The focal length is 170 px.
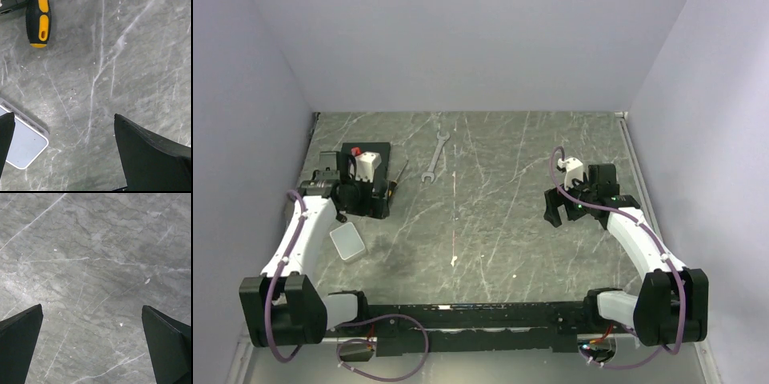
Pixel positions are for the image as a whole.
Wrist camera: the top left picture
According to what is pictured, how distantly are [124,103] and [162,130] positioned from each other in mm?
91

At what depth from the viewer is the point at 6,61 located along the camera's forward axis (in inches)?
8.68

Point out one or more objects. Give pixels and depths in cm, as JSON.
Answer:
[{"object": "white box", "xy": [22, 147], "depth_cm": 23.9}]

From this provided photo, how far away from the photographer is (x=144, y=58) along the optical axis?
266 mm

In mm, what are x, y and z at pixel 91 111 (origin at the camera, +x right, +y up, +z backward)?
(-7, -25, -272)

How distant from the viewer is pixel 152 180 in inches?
3.27

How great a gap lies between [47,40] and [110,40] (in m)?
0.089

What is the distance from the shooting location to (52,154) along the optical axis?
28.0 centimetres

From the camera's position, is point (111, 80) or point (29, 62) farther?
point (111, 80)

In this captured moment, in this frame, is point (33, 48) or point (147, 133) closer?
point (147, 133)

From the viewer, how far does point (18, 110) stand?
0.793 ft

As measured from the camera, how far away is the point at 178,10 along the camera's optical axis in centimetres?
25.7

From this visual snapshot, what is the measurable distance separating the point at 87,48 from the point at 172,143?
182mm

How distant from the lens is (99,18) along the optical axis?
0.767ft

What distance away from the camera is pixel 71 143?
281 mm

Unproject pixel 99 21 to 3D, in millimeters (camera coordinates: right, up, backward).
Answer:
(4, 100, -235)

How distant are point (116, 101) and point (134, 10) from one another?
130 millimetres

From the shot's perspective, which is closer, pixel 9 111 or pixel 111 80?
pixel 9 111
